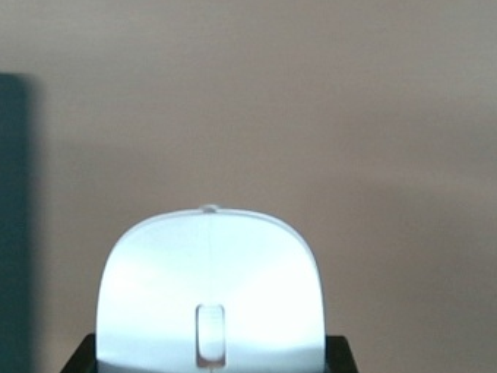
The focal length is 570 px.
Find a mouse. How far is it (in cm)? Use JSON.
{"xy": [211, 337], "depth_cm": 14.1}
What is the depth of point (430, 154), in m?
0.28
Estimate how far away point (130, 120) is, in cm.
29.5
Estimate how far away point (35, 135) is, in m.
0.30
